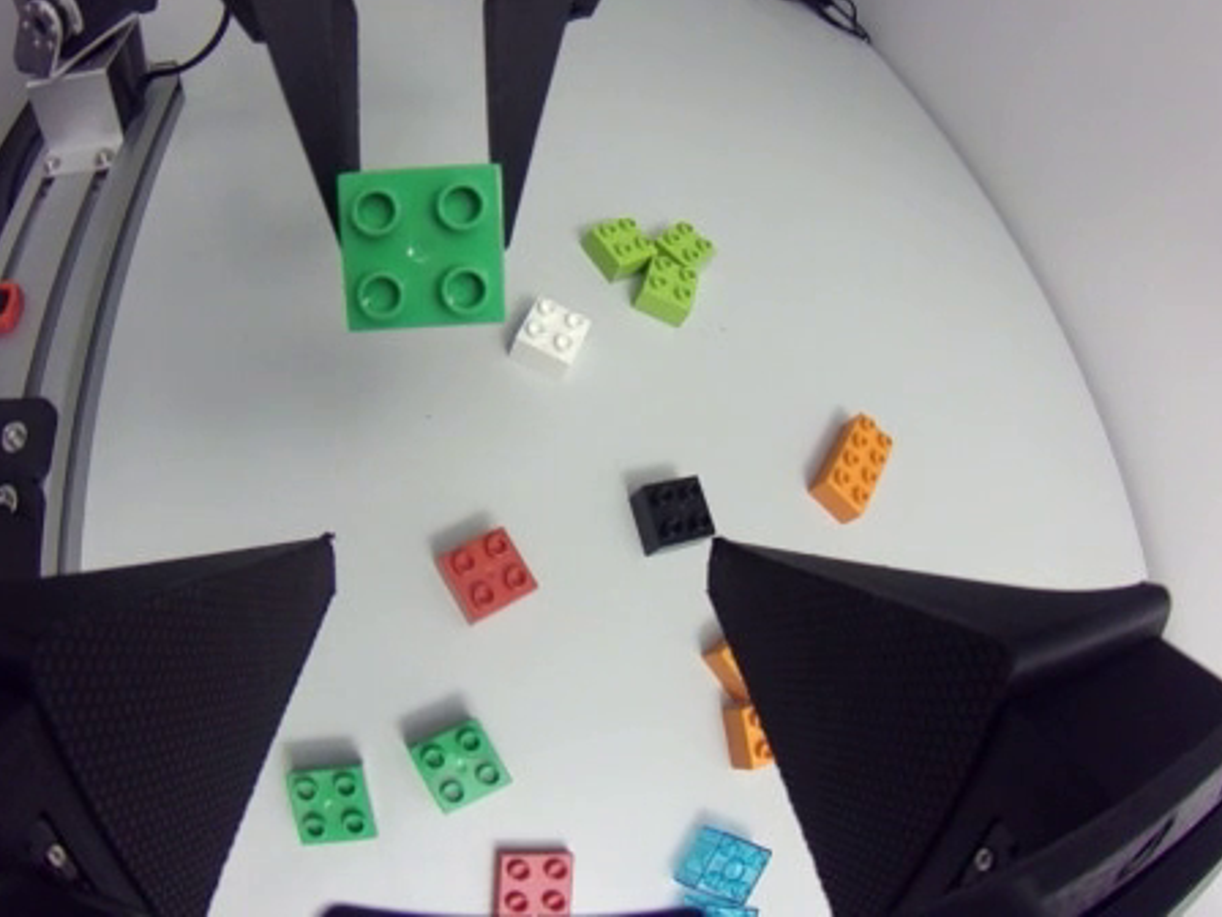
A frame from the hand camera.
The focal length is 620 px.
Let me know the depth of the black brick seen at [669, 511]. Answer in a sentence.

It's roughly 28.5 cm from the lens.

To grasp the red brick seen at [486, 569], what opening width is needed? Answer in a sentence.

It's about 3.4 cm across.

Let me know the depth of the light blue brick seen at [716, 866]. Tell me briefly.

20.9 cm or so.

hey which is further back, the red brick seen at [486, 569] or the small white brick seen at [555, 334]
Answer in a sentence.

I think the small white brick.

